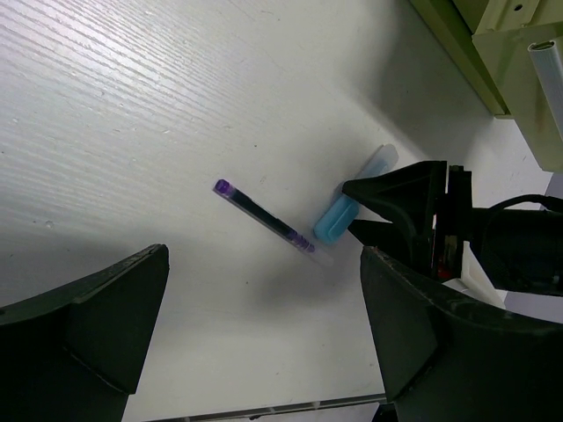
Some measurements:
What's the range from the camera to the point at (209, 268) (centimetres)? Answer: ~25.7 cm
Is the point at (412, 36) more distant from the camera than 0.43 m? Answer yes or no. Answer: no
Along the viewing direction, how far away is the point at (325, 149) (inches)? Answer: ~11.7 in
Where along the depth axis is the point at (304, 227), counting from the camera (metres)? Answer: ~0.304 m
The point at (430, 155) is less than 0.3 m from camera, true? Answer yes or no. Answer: no
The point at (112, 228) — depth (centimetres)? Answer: ~20.9 cm
